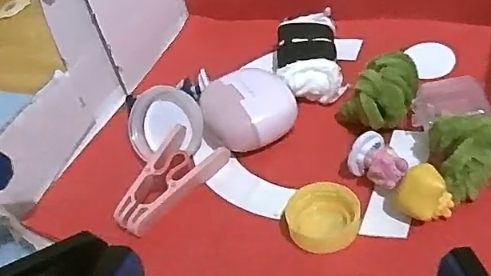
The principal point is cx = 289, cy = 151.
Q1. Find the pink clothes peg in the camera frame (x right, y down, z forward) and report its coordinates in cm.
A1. [-5.8, 3.0, 22.8]

